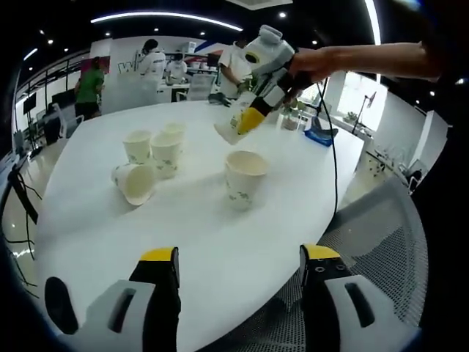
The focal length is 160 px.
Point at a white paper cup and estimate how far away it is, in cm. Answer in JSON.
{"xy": [239, 186], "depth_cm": 24.9}
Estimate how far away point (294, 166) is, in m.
0.47
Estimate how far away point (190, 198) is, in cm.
28.7
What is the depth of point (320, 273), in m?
0.06
